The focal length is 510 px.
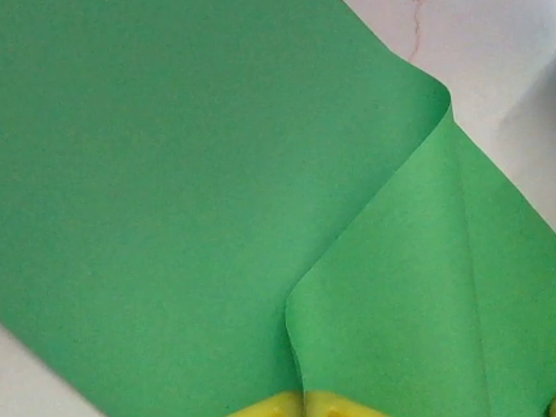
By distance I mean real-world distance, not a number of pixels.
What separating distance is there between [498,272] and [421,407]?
4.3 cm

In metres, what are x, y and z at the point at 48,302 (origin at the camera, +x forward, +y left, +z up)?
(0.086, 0.038, -0.016)

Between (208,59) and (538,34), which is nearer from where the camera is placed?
(208,59)

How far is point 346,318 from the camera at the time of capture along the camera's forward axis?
0.094 metres

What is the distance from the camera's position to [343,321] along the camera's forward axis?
9.4cm

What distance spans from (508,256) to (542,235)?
0.51 inches

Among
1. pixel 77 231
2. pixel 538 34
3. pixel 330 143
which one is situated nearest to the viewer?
pixel 77 231

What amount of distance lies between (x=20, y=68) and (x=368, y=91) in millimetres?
71

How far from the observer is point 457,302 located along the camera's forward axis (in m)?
0.098

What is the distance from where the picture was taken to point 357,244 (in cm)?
10.1

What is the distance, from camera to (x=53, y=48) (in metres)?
0.096

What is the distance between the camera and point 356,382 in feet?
0.297

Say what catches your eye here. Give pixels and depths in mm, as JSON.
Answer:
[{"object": "sheet", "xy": [140, 152], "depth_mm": 97}]

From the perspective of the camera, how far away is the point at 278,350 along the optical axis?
3.80 inches

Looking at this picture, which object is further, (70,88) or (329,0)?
(329,0)

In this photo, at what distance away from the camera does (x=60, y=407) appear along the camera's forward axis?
8.3 centimetres

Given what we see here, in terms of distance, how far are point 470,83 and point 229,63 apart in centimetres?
6.3

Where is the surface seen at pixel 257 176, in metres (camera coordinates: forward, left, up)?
(0.104, 0.004, 0.006)
